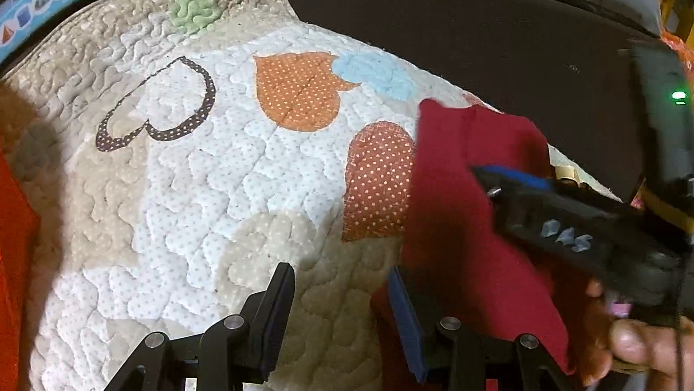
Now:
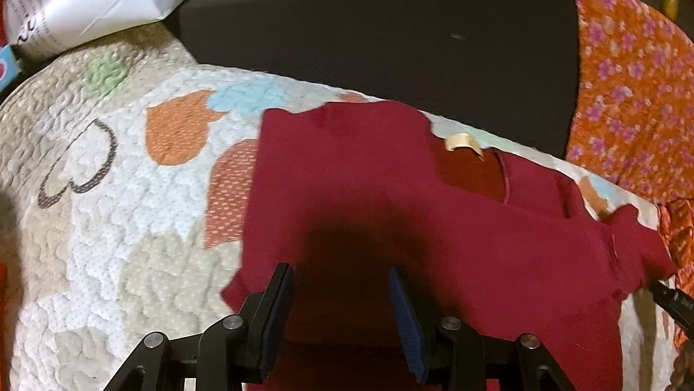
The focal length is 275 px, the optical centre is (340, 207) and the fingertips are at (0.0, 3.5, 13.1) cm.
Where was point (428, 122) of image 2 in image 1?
[546, 148]
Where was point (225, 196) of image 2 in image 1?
[366, 182]
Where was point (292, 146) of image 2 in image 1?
[451, 144]
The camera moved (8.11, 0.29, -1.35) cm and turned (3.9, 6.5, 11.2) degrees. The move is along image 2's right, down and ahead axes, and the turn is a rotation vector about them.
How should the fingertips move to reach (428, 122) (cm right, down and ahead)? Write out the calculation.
In image 1: (546, 148)
Lens distortion: too large to triangulate
Estimated depth ~ 25.4 cm
Right of the camera ~ 8.8 cm
Down from the camera ~ -8.4 cm
From the fingertips = (right, down, depth) - fingertips = (8.8, -8.4, 25.4) - (0.0, 3.5, 13.1) = (8.8, -11.9, 12.3) cm
Between the fingers? no
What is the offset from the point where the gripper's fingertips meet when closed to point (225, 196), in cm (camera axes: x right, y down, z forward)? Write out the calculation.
In image 1: (366, 182)
Lens distortion: too large to triangulate
Estimated depth ~ 19.3 cm
Right of the camera ~ -8.6 cm
Down from the camera ~ -0.9 cm
From the fingertips = (right, down, depth) - fingertips = (-8.6, -0.9, 19.3) - (0.0, 3.5, 13.1) = (-8.6, -4.4, 6.2) cm
Between the fingers? no
